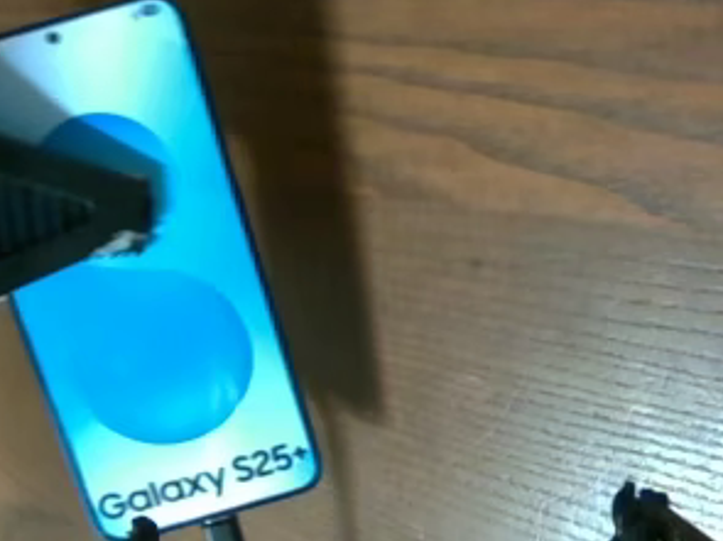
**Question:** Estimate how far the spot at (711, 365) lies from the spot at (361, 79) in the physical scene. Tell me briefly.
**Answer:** The distance from the spot at (361, 79) to the spot at (711, 365) is 0.135 m.

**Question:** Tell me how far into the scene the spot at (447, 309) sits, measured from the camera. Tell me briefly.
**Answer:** The spot at (447, 309) is at a depth of 0.246 m.

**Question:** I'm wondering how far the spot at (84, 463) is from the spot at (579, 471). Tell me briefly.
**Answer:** The spot at (579, 471) and the spot at (84, 463) are 0.147 m apart.

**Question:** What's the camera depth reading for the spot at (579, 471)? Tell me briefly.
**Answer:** The depth of the spot at (579, 471) is 0.224 m.

